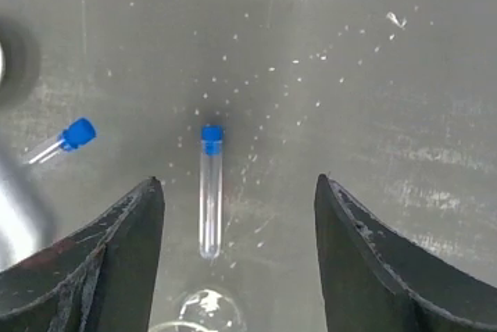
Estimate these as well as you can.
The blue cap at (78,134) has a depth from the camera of 27.4 centimetres.
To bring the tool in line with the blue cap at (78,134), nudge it left.
